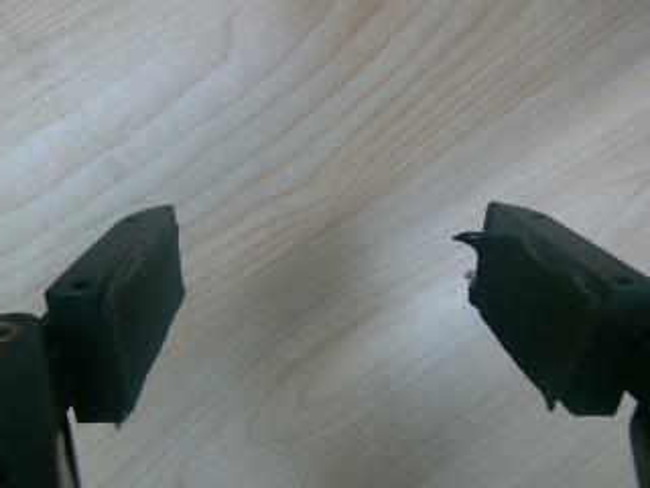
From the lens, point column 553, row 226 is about 0.094 m away.
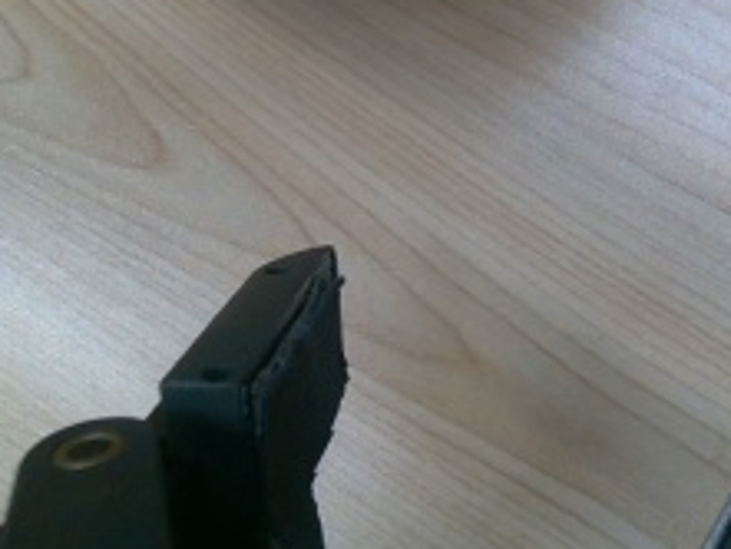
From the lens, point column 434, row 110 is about 0.154 m away.
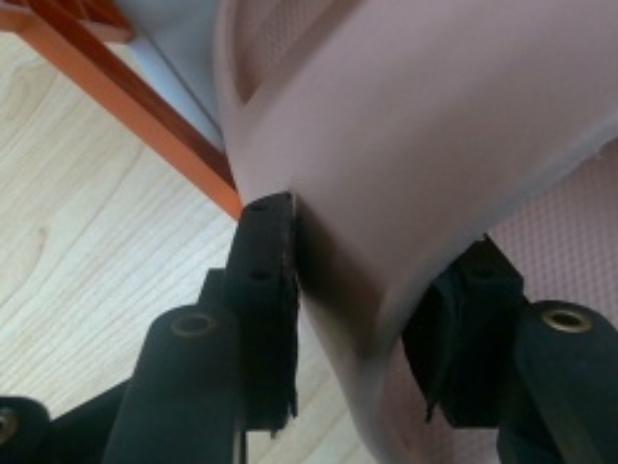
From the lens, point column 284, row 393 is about 0.084 m away.
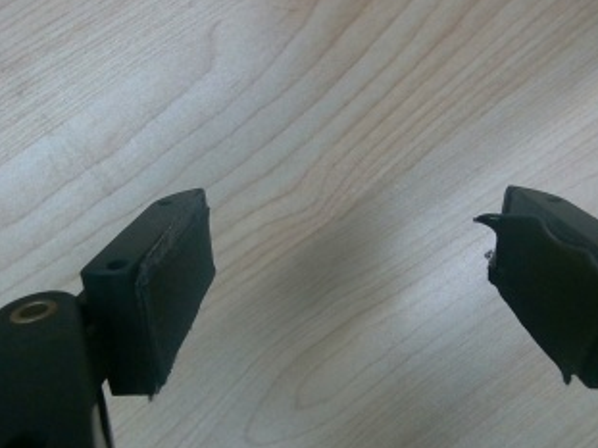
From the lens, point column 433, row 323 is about 0.149 m away.
